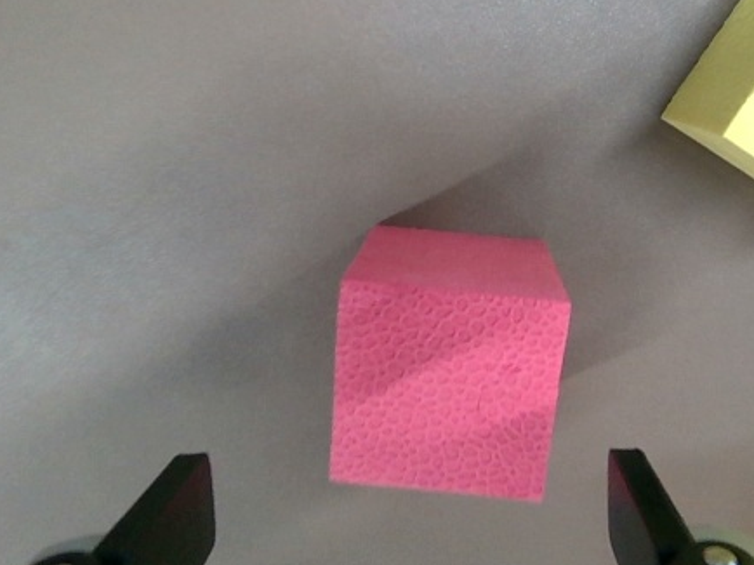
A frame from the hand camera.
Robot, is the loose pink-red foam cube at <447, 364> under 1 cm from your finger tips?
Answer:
no
